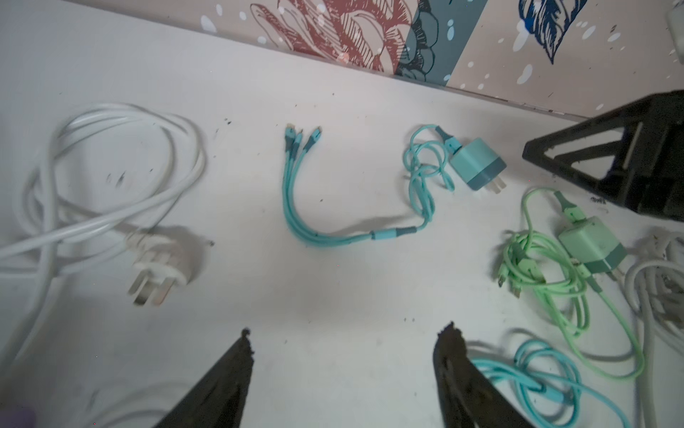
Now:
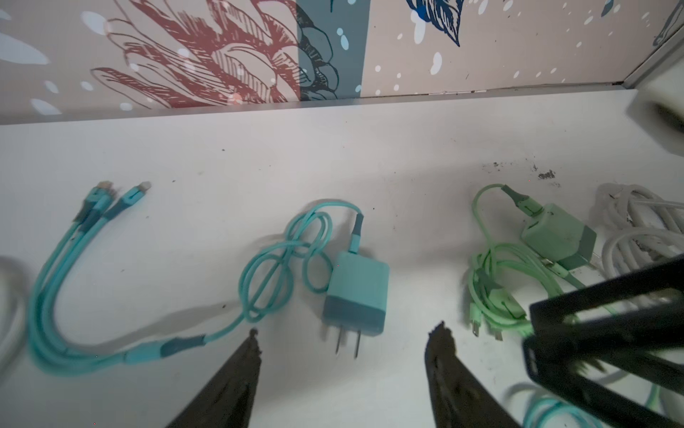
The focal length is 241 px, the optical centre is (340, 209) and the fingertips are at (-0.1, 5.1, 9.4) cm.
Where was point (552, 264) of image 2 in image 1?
[579, 264]
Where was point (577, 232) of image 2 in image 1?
[610, 244]
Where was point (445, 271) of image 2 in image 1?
[487, 237]
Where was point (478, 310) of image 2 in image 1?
[507, 269]
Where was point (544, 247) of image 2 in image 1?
[575, 249]
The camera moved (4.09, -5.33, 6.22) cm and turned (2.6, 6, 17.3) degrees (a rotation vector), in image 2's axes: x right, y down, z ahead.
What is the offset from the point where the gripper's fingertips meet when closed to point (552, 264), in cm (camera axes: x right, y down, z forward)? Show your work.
In image 1: (579, 264)
Lens distortion: small
Corrected for the turn = (579, 264) rotated by (-2.6, -6, -17.3) degrees = (541, 206)
Shift in y = 206 − 264 = -58 px
Pixels from centre = 206 − 209 = -3 px
Depth = (focal length × move down − pixels from centre × move ahead) ÷ shift = (241 × (-5.33) − (-3) × 6.22) ÷ (-58) = (-1284.53 − (-18.66)) ÷ (-58) = -1265.87 ÷ (-58) = 21.8 cm
Right of the camera ≈ 19.3 cm
Down from the camera ≈ 4.7 cm
From the fingertips = (right, down, depth) − fingertips = (19.3, 4.7, 21.8) − (-0.1, 5.1, 9.4) = (19.4, -0.4, 12.4) cm
Would the fingertips close on that exact spot? no
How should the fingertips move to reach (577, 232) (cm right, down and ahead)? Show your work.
In image 1: (610, 244)
Lens distortion: small
Corrected for the turn = (610, 244) rotated by (-2.6, -6, -17.3) degrees = (559, 181)
Shift in y = 181 − 232 = -51 px
Pixels from centre = 181 − 209 = -28 px
Depth = (focal length × move down − pixels from centre × move ahead) ÷ shift = (241 × (-5.33) − (-28) × 6.22) ÷ (-51) = (-1284.53 − (-174.16)) ÷ (-51) = -1110.37 ÷ (-51) = 21.8 cm
Right of the camera = (x − centre x) × depth ÷ focal length = (577 − 340) × 21.8 ÷ 241 = 21.4 cm
Down from the camera = (y − centre y) × depth ÷ focal length = (232 − 209) × 21.8 ÷ 241 = 2.1 cm
From the fingertips = (right, down, depth) − fingertips = (21.4, 2.1, 21.8) − (-0.1, 5.1, 9.4) = (21.5, -3.0, 12.4) cm
Would the fingertips close on that exact spot? no
